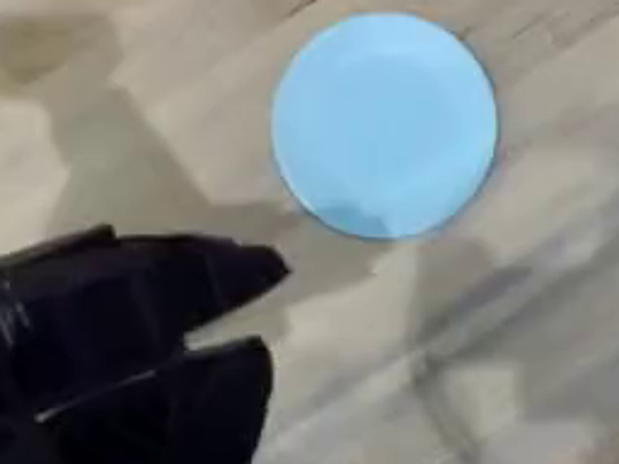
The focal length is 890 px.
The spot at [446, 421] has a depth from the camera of 17.6 in.
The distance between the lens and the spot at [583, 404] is 17.0 in.
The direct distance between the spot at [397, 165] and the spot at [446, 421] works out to 5.3 in.
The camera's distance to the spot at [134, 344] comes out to 10.6 in.
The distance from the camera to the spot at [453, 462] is 17.5 in.
